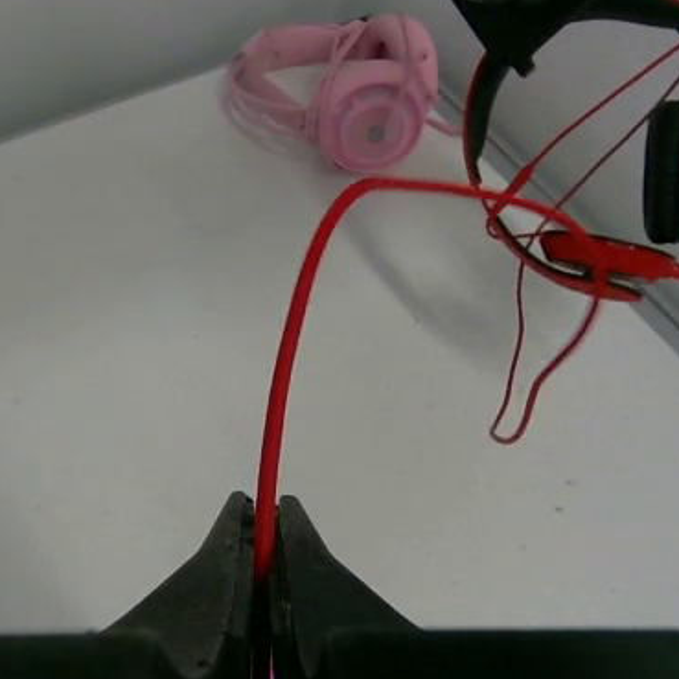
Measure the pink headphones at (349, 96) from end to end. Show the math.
Actual size ~ 21.2 cm
Edge pixels: (227, 111), (437, 86)
Size in the image = sqrt((437 - 227)**2 + (111 - 86)**2) = 211 px
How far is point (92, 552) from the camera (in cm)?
51.8
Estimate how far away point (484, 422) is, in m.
0.60
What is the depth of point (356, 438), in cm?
57.9
